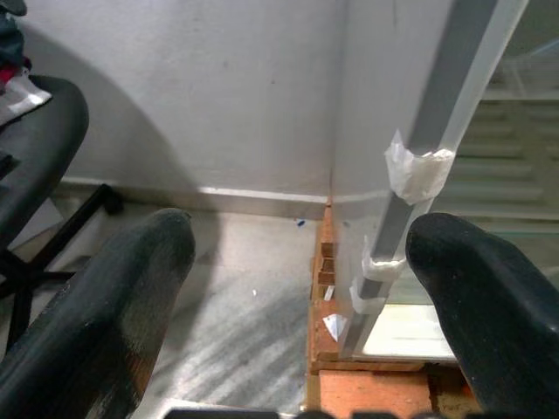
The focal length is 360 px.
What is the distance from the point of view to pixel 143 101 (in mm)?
756

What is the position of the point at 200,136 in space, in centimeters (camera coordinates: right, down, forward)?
(-18.5, -16.5, 80.8)

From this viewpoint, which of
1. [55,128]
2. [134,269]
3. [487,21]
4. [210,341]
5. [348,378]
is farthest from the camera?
[210,341]

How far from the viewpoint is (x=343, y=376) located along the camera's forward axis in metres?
0.67

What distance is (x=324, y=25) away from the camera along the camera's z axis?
58.7 centimetres

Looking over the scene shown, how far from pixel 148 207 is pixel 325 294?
1.848ft

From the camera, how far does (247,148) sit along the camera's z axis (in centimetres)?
81.8

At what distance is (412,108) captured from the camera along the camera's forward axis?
0.19 m

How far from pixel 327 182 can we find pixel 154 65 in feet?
1.50

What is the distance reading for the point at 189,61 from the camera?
673 millimetres

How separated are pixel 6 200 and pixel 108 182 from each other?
0.50 m

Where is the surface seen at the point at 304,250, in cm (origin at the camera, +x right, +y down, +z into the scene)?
(6.0, 10.8, 92.2)

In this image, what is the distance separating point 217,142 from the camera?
2.673 ft

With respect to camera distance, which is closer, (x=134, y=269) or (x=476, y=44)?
(x=134, y=269)

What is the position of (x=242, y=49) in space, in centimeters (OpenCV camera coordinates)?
(-7.1, -29.1, 64.1)

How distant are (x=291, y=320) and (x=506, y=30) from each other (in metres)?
0.75

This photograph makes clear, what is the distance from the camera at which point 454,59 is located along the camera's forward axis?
16.3 cm

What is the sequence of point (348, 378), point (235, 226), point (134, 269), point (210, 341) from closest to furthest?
point (134, 269) → point (348, 378) → point (210, 341) → point (235, 226)

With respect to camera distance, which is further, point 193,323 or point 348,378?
point 193,323

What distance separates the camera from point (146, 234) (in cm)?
7.6

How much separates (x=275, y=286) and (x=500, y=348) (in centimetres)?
82.1

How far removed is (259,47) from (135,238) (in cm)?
63.5

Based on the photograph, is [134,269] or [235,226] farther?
[235,226]
